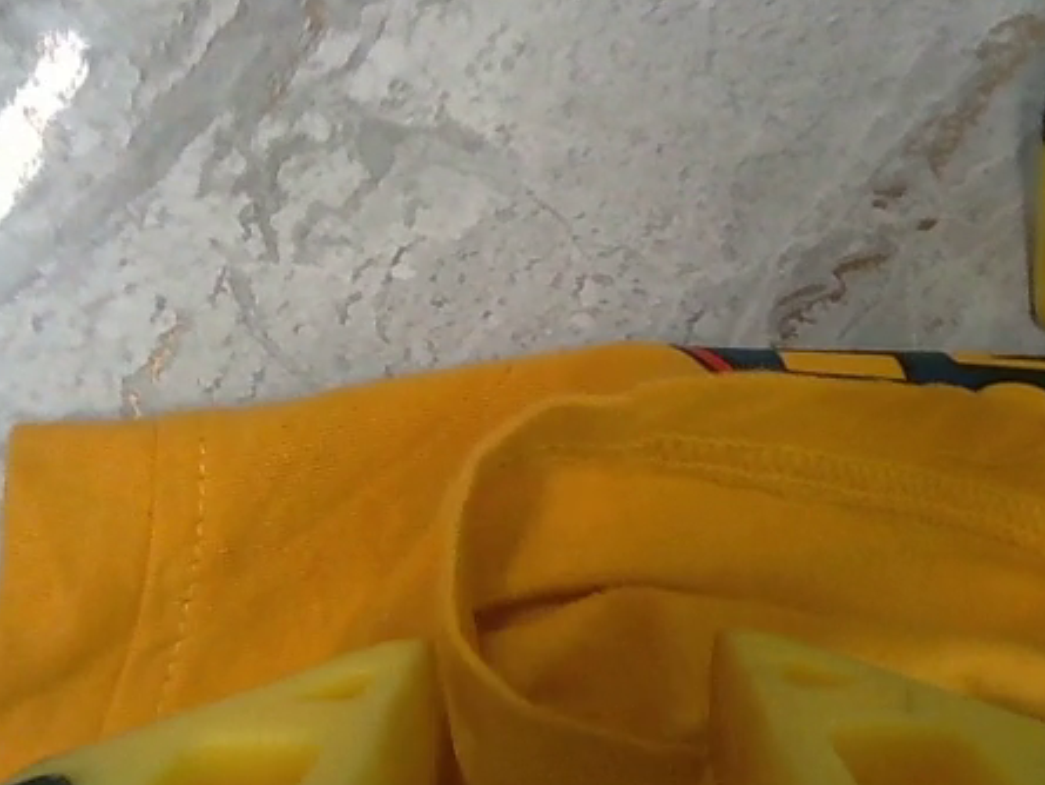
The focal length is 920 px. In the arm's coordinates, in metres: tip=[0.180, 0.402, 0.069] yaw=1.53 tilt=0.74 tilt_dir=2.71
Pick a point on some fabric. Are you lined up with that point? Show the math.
Fabric: pixel (560, 518)
Going straight down, the gripper lands at: (511, 656)
Gap right in the image ≈ 0.007 m
Gap up in the image ≈ 0.016 m
Image right, in the arm's axes = (cos(yaw), sin(yaw)) = (cos(1.53), sin(1.53)) = (0.041, 0.999)
Image up, in the arm's axes = (-sin(yaw), cos(yaw)) = (-0.999, 0.041)
Move = gap right × image right + gap up × image up = 0.007 × (0.041, 0.999) + 0.016 × (-0.999, 0.041) = (-0.016, 0.008) m
Target = tip + move = (0.180, 0.402) + (-0.016, 0.008) = (0.164, 0.410) m
Distance to move = √((-0.016)² + 0.008²) = 0.018 m
Lined up (within 0.02 m)? 0.018 < 0.02, so yes
